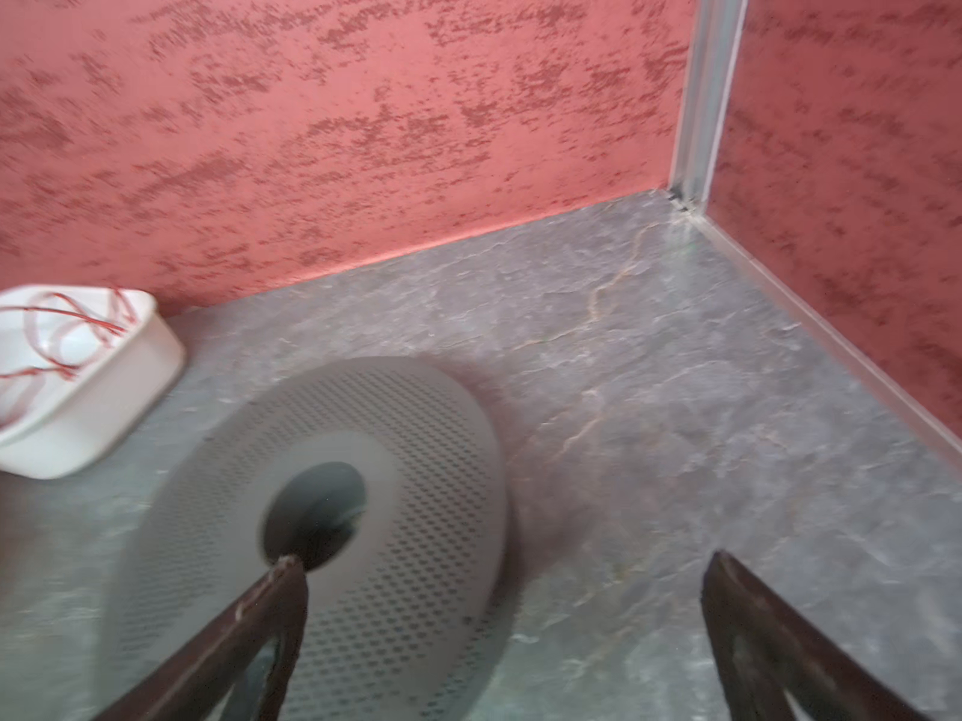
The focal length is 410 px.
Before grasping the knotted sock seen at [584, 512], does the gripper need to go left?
not in view
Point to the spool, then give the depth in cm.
[327, 498], 23.8cm
